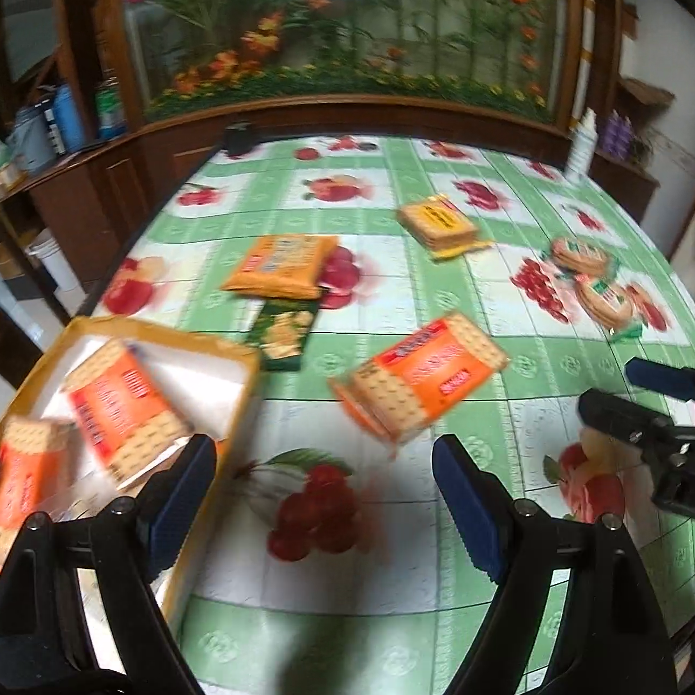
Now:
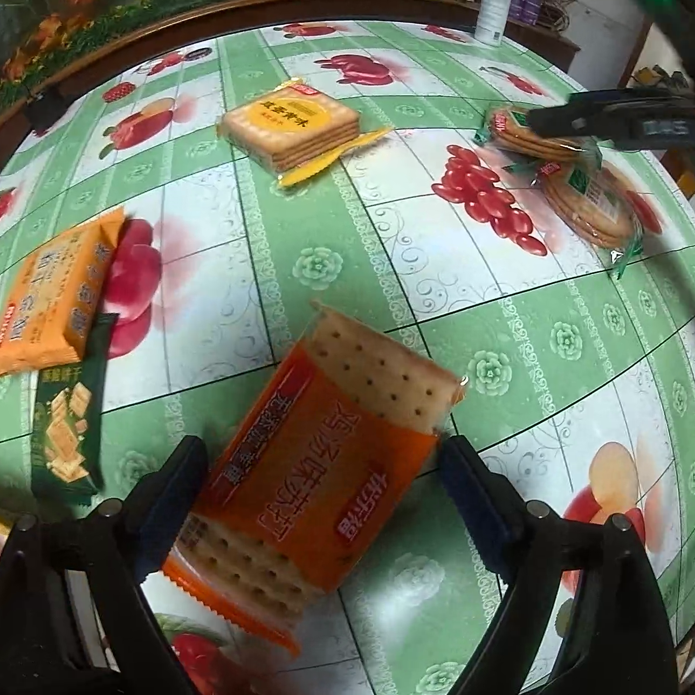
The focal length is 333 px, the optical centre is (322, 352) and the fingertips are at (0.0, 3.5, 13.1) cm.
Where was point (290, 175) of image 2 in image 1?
[437, 253]
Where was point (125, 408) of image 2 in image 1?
[329, 333]
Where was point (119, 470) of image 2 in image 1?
[316, 362]
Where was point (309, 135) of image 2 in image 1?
[450, 233]
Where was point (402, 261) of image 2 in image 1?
[488, 309]
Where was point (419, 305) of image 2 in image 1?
[493, 329]
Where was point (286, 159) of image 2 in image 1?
[436, 243]
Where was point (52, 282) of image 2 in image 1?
[296, 255]
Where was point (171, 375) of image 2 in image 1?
[361, 325]
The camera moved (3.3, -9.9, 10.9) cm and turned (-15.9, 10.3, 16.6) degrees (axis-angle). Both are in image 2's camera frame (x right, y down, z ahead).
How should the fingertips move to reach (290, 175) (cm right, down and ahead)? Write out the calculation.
Match in image 1: (437, 253)
Lens distortion: noticeable, but triangulation still works here
With the camera's turn undone = (437, 253) rotated by (15.9, -10.3, -16.6) degrees = (335, 123)
Parallax in y = 123 - 175 = -52 px
Pixels from centre = 123 - 352 = -229 px
Depth = (focal length · move down - pixels from centre · move ahead) / parallax = (333 · (-9.9) - (-229) · 10.9) / (-52) = (-3296.7 - (-2496.1)) / (-52) = -800.6 / (-52) = 15.4 cm
Right of the camera ≈ -1.7 cm
Down from the camera ≈ -9.2 cm
From the fingertips = (right, down, depth) - fingertips = (-1.7, -9.2, 15.4) - (0.0, 3.5, 13.1) = (-1.7, -12.7, 2.3) cm
If I closed now, would that point be between the fingertips? no
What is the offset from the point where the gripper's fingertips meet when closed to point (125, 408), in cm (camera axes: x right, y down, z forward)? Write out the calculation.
Match in image 1: (329, 333)
Lens distortion: noticeable, but triangulation still works here
With the camera's turn undone = (329, 333) rotated by (15.9, -10.3, -16.6) degrees = (248, 244)
Parallax in y = 244 - 408 = -164 px
Pixels from centre = 244 - 352 = -108 px
Depth = (focal length · move down - pixels from centre · move ahead) / parallax = (333 · (-9.9) - (-108) · 10.9) / (-164) = (-3296.7 - (-1177.2)) / (-164) = -2119.5 / (-164) = 12.9 cm
Right of the camera ≈ -8.9 cm
Down from the camera ≈ 2.5 cm
From the fingertips = (right, down, depth) - fingertips = (-8.9, 2.5, 12.9) - (0.0, 3.5, 13.1) = (-8.9, -1.0, -0.2) cm
If I closed now, would that point be between the fingertips? no
